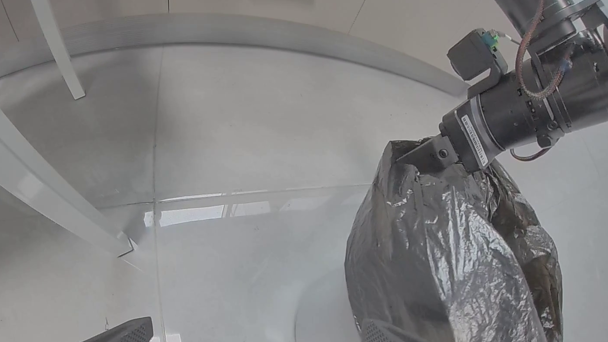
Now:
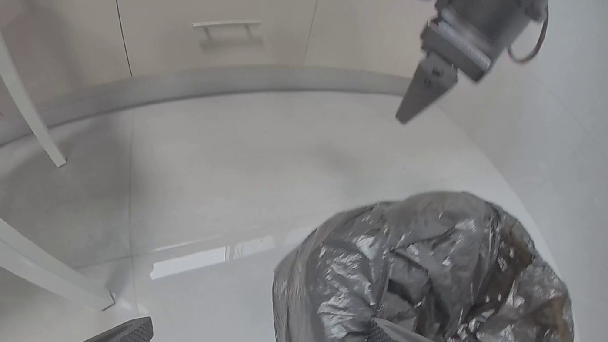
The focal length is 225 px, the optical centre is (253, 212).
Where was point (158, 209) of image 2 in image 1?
[185, 156]
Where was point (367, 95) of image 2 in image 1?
[401, 79]
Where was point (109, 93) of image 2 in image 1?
[139, 27]
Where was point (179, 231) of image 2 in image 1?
[206, 181]
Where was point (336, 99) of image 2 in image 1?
[371, 76]
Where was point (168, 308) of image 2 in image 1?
[189, 259]
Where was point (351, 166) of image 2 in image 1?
[378, 146]
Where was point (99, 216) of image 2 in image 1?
[120, 155]
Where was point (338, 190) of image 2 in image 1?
[364, 167]
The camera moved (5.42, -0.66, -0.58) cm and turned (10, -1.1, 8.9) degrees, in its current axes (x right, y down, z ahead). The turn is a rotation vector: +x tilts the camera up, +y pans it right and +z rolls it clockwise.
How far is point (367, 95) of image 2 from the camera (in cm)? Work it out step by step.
In image 1: (401, 79)
Lens distortion: too large to triangulate
Estimated depth ≈ 76.0 cm
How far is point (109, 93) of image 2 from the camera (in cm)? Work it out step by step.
In image 1: (139, 27)
Lens distortion: too large to triangulate
Estimated depth ≈ 49.3 cm
